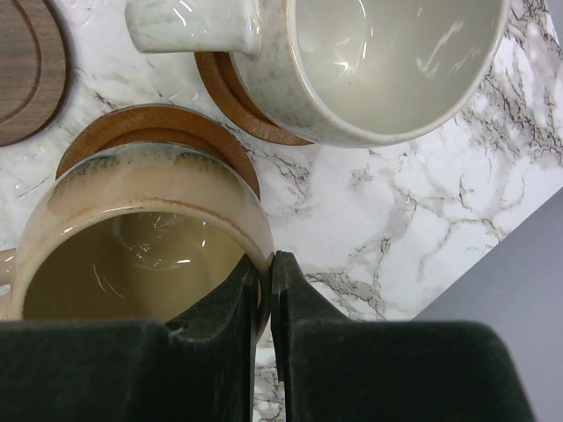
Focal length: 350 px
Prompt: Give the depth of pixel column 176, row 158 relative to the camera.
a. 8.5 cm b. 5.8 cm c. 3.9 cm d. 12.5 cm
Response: d. 12.5 cm

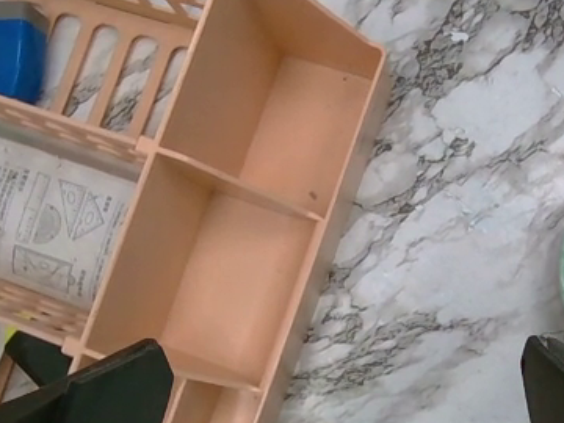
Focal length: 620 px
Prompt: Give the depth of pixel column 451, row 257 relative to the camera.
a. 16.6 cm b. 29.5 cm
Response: b. 29.5 cm

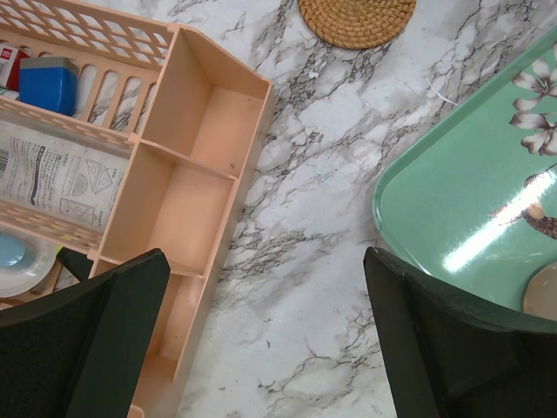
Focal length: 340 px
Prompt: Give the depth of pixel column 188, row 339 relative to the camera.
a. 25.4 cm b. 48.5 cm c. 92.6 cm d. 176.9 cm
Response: a. 25.4 cm

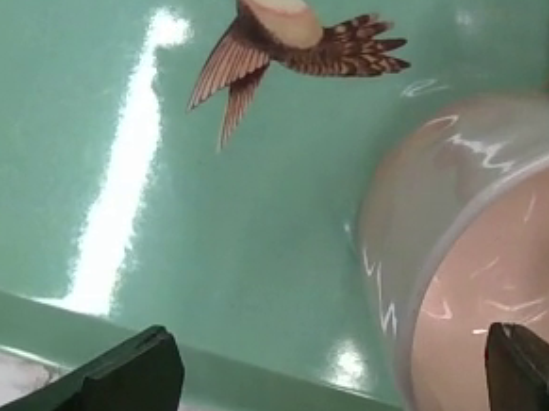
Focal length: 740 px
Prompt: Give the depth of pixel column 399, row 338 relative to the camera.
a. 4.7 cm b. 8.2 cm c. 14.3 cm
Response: c. 14.3 cm

